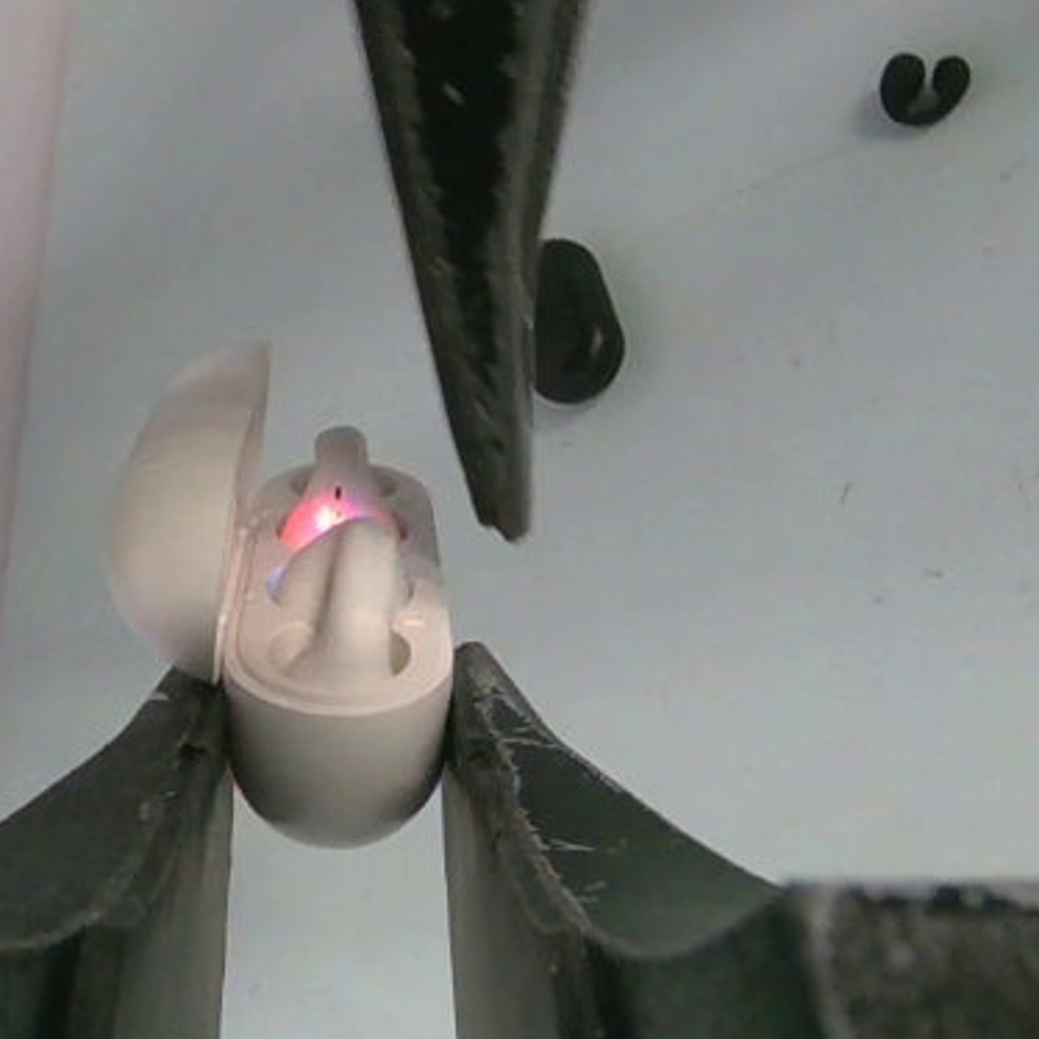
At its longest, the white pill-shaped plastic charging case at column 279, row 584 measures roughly 5.5 cm.
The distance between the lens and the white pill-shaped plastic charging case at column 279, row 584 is 12.5 cm.
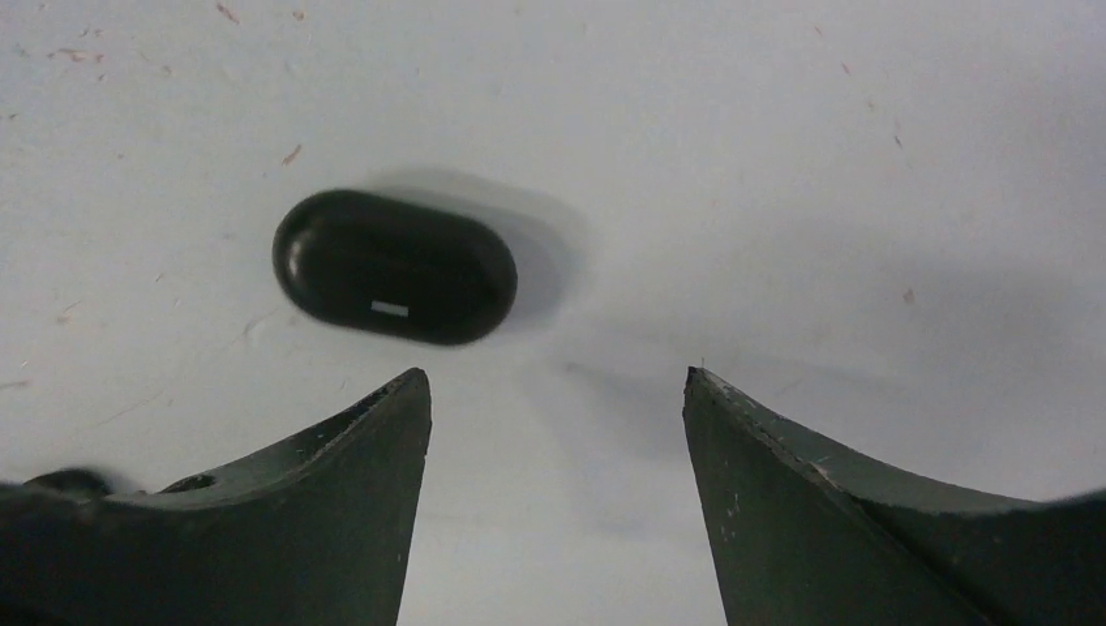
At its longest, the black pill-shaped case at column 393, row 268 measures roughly 6.6 cm.
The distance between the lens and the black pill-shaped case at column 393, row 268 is 15.2 cm.
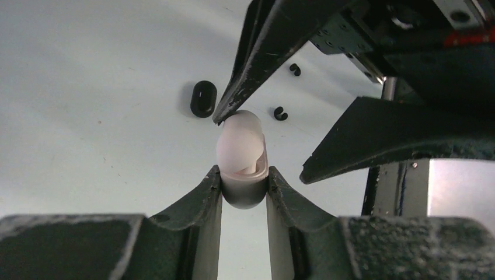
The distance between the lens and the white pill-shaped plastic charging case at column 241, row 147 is 12.4 cm.
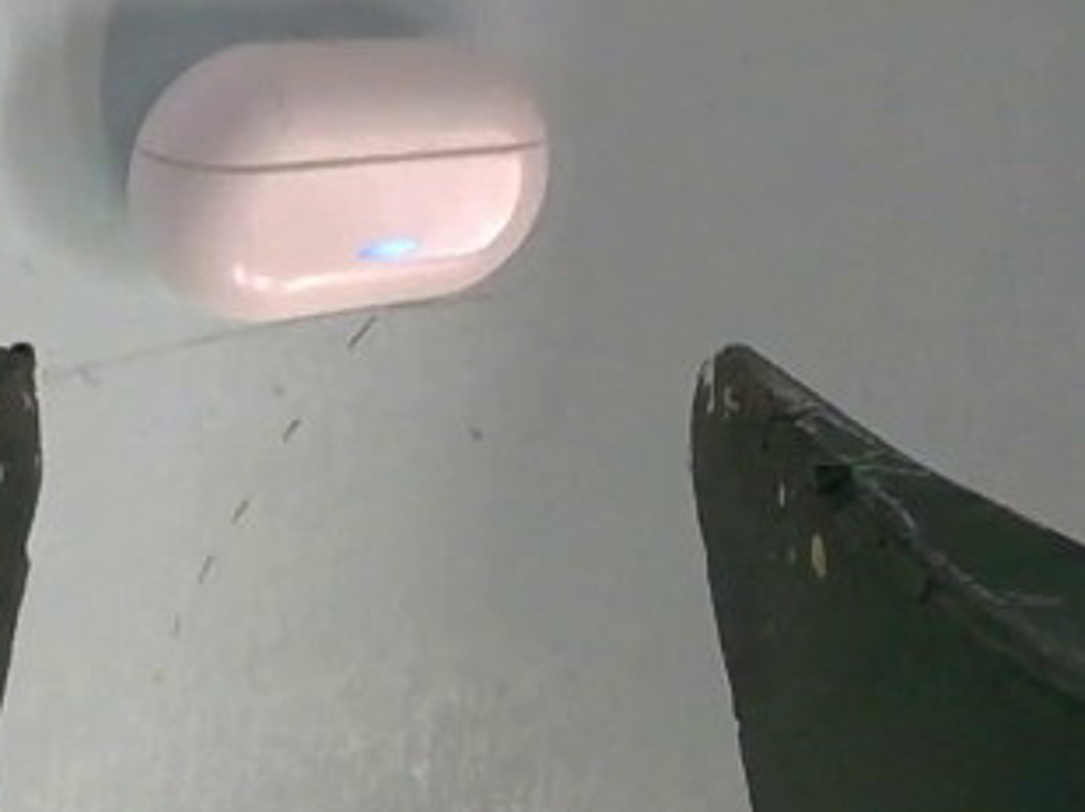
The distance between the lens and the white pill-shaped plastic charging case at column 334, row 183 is 20.6 cm.
